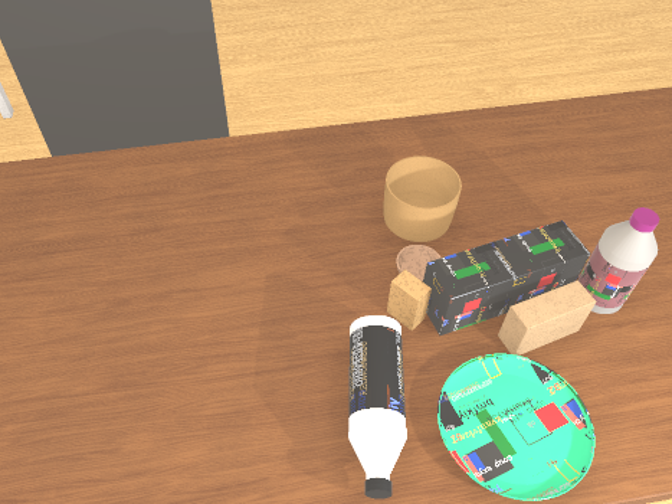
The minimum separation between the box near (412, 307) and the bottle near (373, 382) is 1.1 inches.
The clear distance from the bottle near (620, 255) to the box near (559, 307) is 1.3 inches.
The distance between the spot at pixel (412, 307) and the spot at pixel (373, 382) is 5.1 inches.
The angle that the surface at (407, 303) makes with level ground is 89°.
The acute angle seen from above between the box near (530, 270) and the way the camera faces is 66°.
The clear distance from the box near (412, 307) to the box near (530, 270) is 0.3 inches.
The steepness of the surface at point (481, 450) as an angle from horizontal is 0°.
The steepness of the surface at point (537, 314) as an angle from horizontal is 1°.
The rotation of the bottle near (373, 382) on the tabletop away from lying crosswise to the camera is 89°.
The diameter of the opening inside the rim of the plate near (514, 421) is 7.1 inches.
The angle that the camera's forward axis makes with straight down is 39°.
